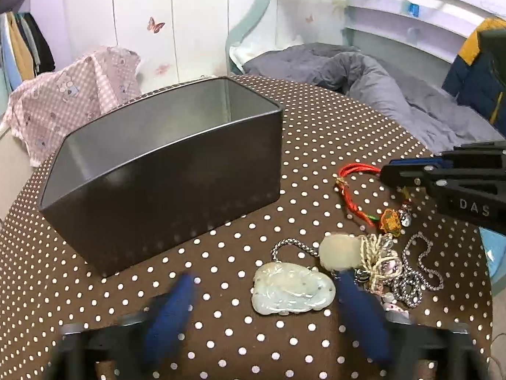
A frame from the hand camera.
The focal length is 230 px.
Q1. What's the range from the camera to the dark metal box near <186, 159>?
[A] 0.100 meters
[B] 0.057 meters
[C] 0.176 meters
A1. A

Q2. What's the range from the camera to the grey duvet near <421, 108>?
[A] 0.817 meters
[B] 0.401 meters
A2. A

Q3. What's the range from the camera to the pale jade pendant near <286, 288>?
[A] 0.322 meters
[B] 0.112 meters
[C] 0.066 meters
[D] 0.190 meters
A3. B

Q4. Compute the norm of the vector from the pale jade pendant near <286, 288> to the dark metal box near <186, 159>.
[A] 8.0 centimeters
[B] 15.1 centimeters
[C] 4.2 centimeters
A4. A

